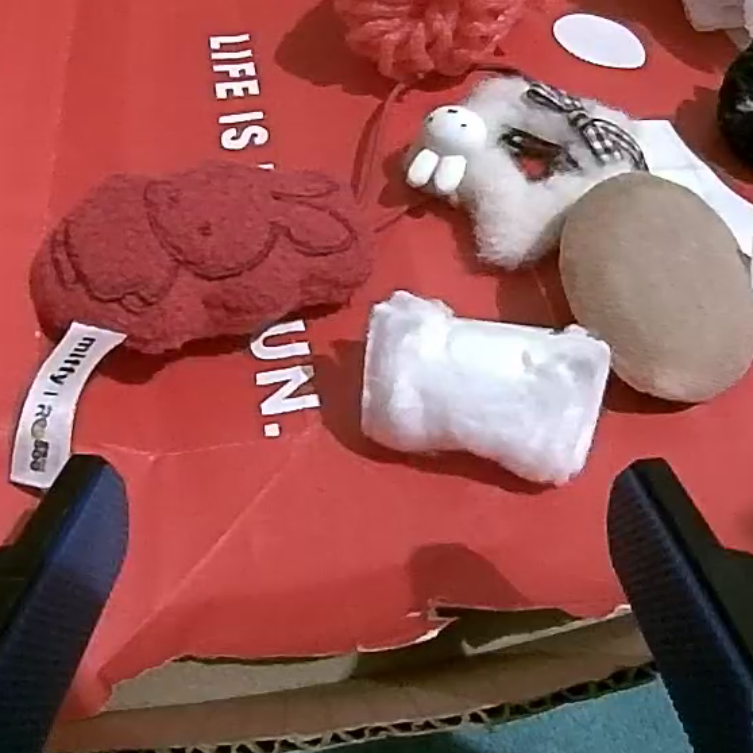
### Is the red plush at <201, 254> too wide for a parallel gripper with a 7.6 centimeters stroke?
Nope

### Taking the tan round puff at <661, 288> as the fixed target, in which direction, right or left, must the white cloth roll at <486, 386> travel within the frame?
Right

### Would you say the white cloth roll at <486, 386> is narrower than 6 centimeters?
Yep

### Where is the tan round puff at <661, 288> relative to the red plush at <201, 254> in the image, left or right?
Right

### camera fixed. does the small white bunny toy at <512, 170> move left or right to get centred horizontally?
Left

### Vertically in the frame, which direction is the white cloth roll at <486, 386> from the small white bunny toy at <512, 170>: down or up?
Down

